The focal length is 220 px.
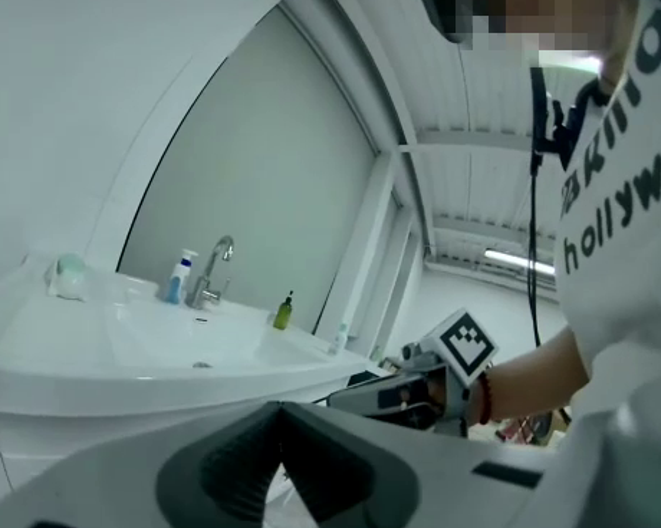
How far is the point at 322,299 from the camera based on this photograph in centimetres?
176.3

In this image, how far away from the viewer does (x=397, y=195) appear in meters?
2.835

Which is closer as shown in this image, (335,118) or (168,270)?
(168,270)

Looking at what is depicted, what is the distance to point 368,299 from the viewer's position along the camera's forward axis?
2610 mm

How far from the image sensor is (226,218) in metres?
0.911

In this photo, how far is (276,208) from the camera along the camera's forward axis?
3.843 ft

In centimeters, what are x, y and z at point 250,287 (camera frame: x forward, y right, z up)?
(110.0, -42.5, -12.3)

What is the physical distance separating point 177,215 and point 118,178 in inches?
12.51

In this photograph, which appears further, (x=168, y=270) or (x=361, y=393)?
(x=168, y=270)

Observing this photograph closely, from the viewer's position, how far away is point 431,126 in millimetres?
1970

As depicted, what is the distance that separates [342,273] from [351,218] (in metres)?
0.481

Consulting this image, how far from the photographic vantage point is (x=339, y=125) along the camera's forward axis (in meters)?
1.561

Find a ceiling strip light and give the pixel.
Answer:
[516, 258]

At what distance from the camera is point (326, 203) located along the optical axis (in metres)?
1.575

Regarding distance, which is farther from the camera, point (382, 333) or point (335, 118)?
point (382, 333)

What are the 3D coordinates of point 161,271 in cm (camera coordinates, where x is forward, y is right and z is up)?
(68.6, -65.2, -1.2)

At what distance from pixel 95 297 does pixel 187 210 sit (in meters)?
0.531

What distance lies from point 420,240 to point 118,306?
389.0 centimetres
